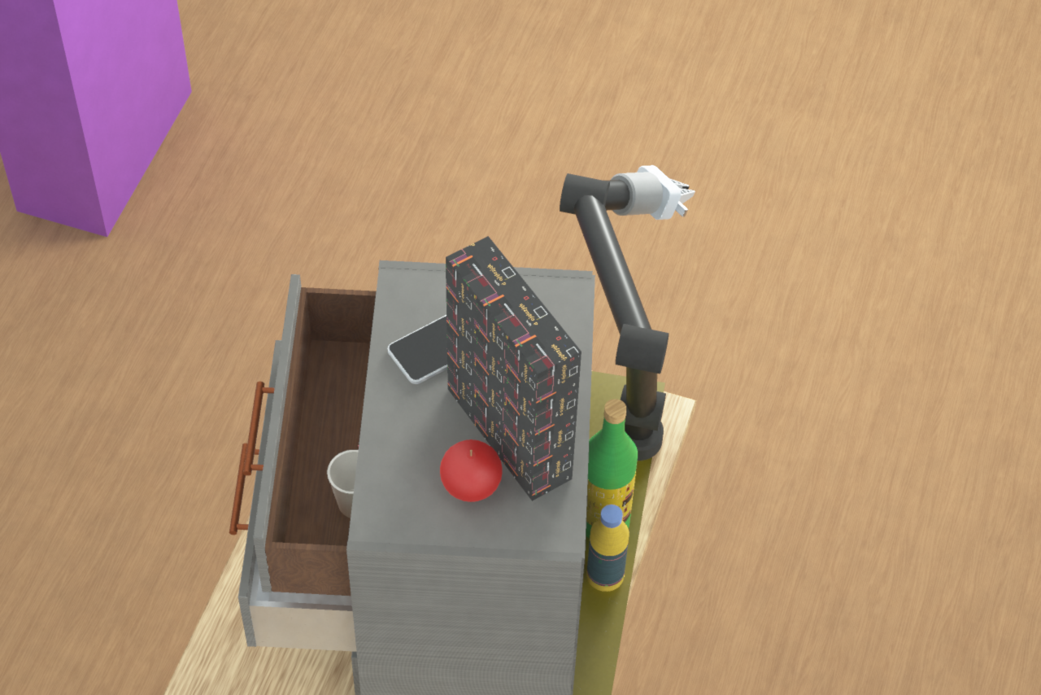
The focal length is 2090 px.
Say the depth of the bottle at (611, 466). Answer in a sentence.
I'd say 9.6 feet.

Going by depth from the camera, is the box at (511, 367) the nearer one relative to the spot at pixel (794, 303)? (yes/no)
yes

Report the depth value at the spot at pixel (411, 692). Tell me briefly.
Around 9.3 feet.

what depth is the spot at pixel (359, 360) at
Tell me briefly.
Estimated at 9.4 feet.

